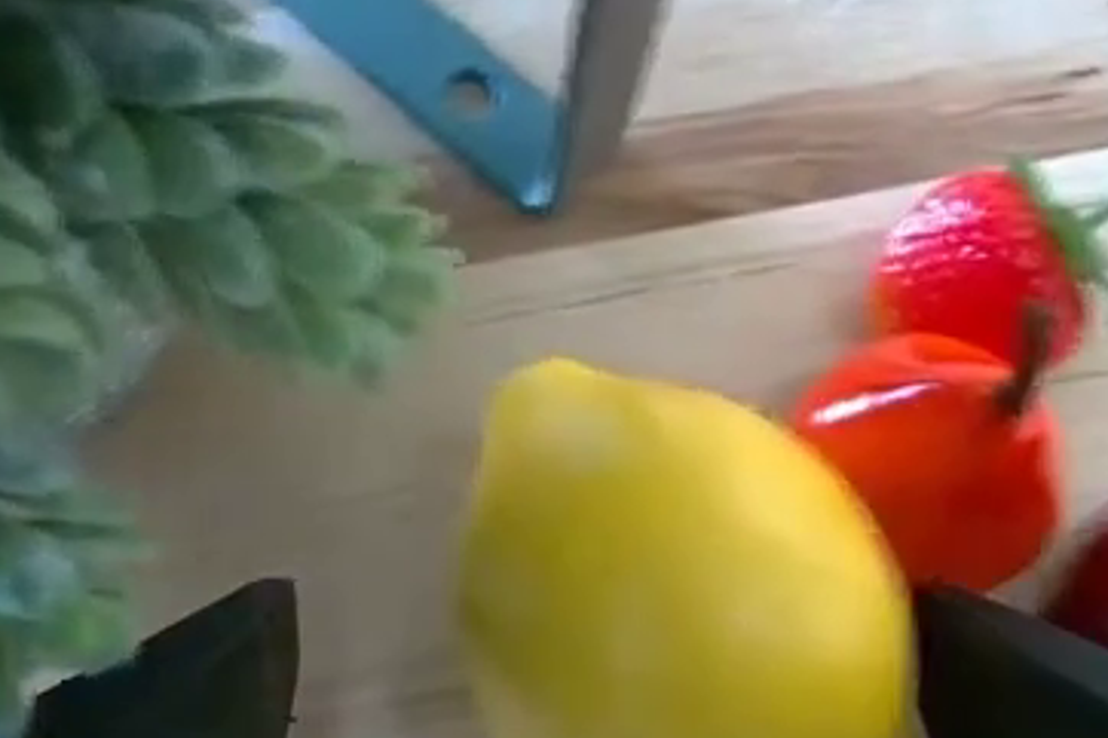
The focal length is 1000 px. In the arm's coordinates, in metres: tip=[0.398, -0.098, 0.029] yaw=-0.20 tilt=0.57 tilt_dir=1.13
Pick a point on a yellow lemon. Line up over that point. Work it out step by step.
Yellow lemon: pixel (681, 589)
Where the gripper would land: (600, 630)
Error right in the picture ≈ 0.004 m
Error up in the picture ≈ 0.003 m
Picture right, in the arm's axes = (cos(yaw), sin(yaw)) = (cos(-0.20), sin(-0.20)) = (0.980, -0.199)
Picture up, in the arm's axes = (-sin(yaw), cos(yaw)) = (0.199, 0.980)
Move = error right × picture right + error up × picture up = 0.004 × (0.980, -0.199) + 0.003 × (0.199, 0.980) = (0.005, 0.002) m
Goal = tip + move = (0.398, -0.098) + (0.005, 0.002) = (0.403, -0.096) m
Length of the move = √(0.005² + 0.002²) = 0.005 m
Lined up to begin with (within 0.02 m)? 0.005 < 0.02, so yes
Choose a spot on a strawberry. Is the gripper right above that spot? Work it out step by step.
Strawberry: pixel (996, 249)
Where the gripper would land: (600, 630)
Error right in the picture ≈ 0.050 m
Error up in the picture ≈ 0.046 m
Picture right, in the arm's axes = (cos(yaw), sin(yaw)) = (cos(-0.20), sin(-0.20)) = (0.980, -0.199)
Picture up, in the arm's axes = (-sin(yaw), cos(yaw)) = (0.199, 0.980)
Move = error right × picture right + error up × picture up = 0.050 × (0.980, -0.199) + 0.046 × (0.199, 0.980) = (0.058, 0.035) m
Goal = tip + move = (0.398, -0.098) + (0.058, 0.035) = (0.456, -0.063) m
Length of the move = √(0.058² + 0.035²) = 0.068 m
Lined up (within 0.02 m)? 0.068 ≥ 0.02, so no
